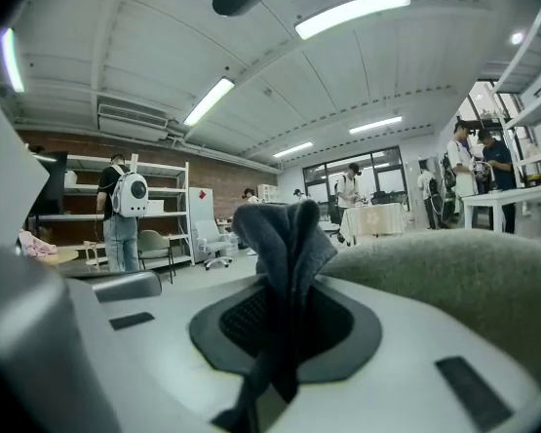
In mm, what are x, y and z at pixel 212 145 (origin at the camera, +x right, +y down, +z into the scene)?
(-1728, -2024, 3938)

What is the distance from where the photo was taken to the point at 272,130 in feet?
11.24

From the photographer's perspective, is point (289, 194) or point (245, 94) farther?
point (289, 194)

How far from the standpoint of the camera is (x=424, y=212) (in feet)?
9.50

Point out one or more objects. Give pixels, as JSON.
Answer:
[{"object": "cloth", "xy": [279, 236]}]

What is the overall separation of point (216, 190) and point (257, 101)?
8.511ft

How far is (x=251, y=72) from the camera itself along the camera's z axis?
59.76 inches

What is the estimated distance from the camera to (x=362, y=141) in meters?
3.98

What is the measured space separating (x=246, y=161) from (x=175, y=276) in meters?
3.67

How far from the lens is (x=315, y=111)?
8.822 ft

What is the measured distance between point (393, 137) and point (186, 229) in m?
6.27

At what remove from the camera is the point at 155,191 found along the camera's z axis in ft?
7.78

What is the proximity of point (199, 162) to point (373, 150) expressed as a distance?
5351mm

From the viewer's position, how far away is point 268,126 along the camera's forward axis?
324.9cm

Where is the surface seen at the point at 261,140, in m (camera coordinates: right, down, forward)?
(-0.293, -2.182, 3.961)

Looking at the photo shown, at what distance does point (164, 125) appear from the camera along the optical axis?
2.28 m

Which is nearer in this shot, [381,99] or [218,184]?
[381,99]

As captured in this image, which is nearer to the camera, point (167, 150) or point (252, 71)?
point (252, 71)
